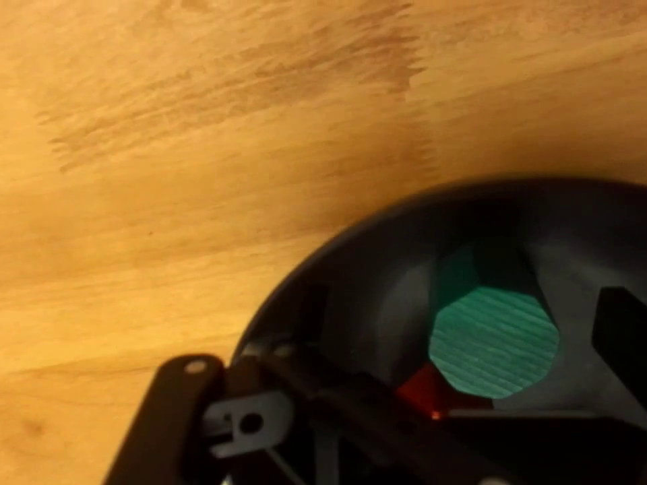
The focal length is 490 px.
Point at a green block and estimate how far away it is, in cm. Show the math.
Location: (495, 343)
Edges: (428, 345), (542, 296)
Apparent size = sqrt((542 - 428)**2 + (345 - 296)**2) = 124 px
Actual size ~ 3.7 cm
Depth = focal length * actual size / apparent size = 490 * 3.7 / 124 = 14.6 cm
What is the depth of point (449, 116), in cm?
16.3
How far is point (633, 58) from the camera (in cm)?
15.2
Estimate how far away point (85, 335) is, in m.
0.21
